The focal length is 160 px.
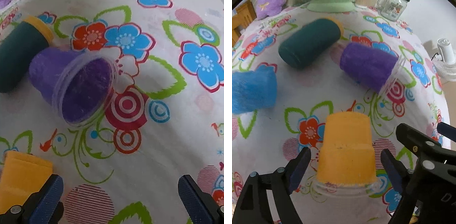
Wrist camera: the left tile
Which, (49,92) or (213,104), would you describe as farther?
(213,104)

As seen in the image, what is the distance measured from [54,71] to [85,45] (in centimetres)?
10.5

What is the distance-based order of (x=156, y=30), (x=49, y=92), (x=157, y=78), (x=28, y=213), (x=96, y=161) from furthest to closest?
(x=156, y=30) > (x=157, y=78) > (x=96, y=161) > (x=49, y=92) > (x=28, y=213)

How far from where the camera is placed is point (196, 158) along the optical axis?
0.501ft

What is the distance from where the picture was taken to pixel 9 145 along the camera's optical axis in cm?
18.2

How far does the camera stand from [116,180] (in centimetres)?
15.6

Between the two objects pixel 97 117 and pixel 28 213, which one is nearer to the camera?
pixel 28 213

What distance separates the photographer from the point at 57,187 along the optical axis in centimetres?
9.8

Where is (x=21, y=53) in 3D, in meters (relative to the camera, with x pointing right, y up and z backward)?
(-0.120, 0.081, -0.175)

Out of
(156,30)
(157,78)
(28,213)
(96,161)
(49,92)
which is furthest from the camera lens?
(156,30)

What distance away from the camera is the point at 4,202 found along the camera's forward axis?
10.9cm

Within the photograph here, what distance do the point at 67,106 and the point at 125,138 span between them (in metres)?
0.069

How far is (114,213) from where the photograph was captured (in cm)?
14.5

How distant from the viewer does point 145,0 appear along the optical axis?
238mm

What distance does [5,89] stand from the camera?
18.4 cm

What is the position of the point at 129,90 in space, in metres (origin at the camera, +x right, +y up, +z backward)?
(0.021, 0.025, -0.184)

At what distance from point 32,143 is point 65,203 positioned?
0.084 m

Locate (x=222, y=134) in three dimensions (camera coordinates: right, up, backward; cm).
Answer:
(13.4, -2.3, -15.7)

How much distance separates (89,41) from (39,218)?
21.9cm

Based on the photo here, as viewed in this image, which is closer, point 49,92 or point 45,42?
point 49,92

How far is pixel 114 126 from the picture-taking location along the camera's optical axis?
17.3 centimetres

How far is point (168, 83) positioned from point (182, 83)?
0.062 feet
